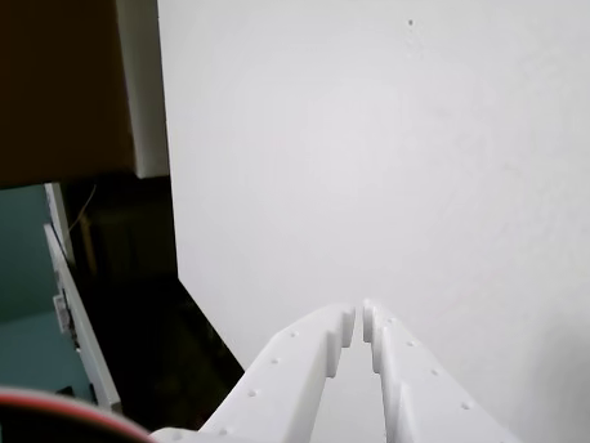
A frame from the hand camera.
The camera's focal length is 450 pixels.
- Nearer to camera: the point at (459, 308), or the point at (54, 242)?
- the point at (459, 308)
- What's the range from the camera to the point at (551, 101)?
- 0.14 m
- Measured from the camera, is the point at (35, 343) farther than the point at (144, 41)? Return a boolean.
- true
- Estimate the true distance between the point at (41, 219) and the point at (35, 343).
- 0.85 m
